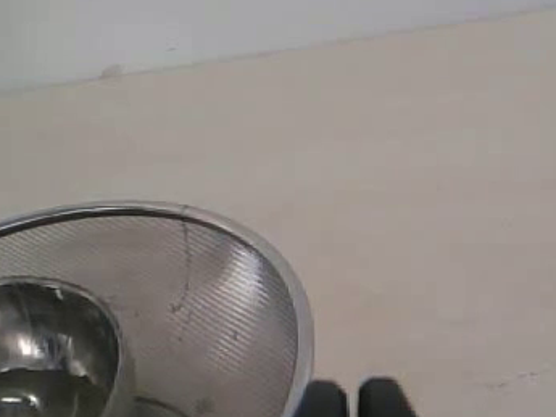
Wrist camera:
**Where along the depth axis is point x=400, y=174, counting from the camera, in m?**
~0.487 metres

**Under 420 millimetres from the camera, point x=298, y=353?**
Yes

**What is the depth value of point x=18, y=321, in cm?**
~36.0 centimetres

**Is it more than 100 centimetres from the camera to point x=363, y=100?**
No

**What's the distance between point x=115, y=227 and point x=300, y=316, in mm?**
~123 millimetres

